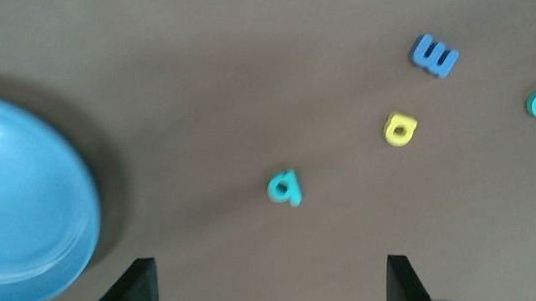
sideways alignment to the blue plate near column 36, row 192:
Left by 20.7cm
remaining fingertip advance to the blue plate:
15.4cm
